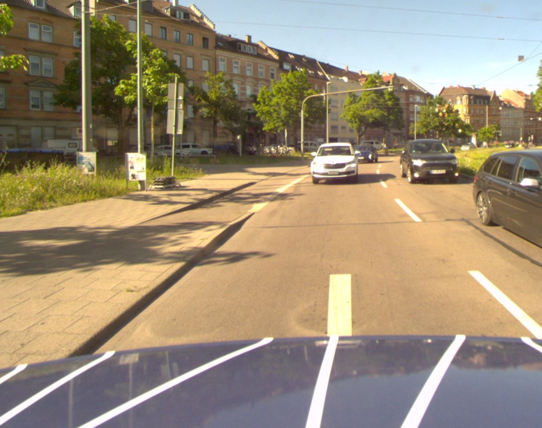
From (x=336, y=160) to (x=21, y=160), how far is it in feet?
55.1

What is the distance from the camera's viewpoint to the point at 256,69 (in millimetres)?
60189

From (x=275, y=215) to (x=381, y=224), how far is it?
9.13 ft

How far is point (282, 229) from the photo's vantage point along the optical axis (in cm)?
795

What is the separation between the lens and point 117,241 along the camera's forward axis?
23.7 ft

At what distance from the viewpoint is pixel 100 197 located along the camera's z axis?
11.6 metres

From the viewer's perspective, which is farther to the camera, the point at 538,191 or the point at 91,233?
the point at 91,233

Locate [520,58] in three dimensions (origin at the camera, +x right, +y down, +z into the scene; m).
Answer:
(12.84, -7.80, 16.29)

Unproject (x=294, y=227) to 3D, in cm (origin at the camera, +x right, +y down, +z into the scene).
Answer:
(58, 26, 801)

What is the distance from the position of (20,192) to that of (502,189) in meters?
10.6

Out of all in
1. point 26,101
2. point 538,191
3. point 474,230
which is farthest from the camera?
point 26,101

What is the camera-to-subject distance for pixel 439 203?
9.60 meters

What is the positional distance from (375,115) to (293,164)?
3028cm

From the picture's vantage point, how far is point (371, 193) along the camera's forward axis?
1212 cm

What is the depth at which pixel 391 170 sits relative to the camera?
21484 mm

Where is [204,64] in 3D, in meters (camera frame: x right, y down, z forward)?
(-9.28, -21.89, 54.20)

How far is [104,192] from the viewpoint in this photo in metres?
12.1

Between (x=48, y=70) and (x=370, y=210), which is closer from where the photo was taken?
(x=370, y=210)

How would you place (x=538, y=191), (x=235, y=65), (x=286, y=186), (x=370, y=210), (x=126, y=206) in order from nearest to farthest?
(x=538, y=191)
(x=370, y=210)
(x=126, y=206)
(x=286, y=186)
(x=235, y=65)

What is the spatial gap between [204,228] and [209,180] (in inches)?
389

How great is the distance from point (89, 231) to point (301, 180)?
35.2 ft

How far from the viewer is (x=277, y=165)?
28747 millimetres

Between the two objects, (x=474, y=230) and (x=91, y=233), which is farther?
(x=91, y=233)
